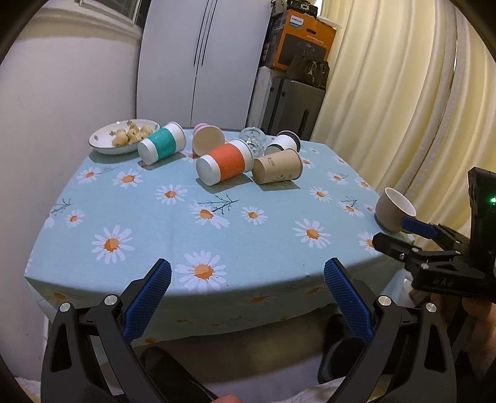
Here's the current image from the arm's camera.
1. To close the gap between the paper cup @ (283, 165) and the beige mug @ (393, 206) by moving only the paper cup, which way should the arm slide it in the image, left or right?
right
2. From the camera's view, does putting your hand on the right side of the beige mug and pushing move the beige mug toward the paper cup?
yes
